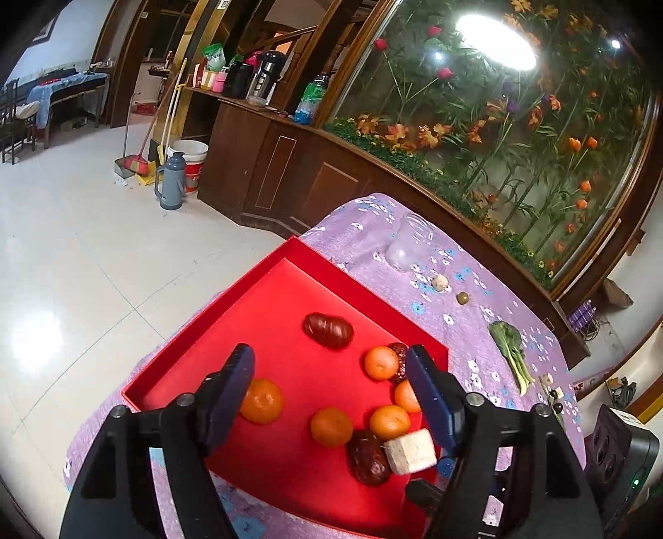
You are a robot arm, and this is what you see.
The depth gap between the red tray at (365, 292) and the farther surface at (221, 127) is 37.5 inches.
From where the picture was taken, the pale ridged chunk at (410, 451) is about 5.7 inches away.
Behind the surface at (126, 360), at a greater camera distance, sits the surface at (395, 128), by 17.7 inches.
When the surface at (360, 115) and the surface at (400, 454) are compared by distance to the camera, the closer is the surface at (400, 454).
The camera is separated from the surface at (237, 299) by 8.8 inches.
From the lens, the surface at (223, 269) is about 49.4 inches away.
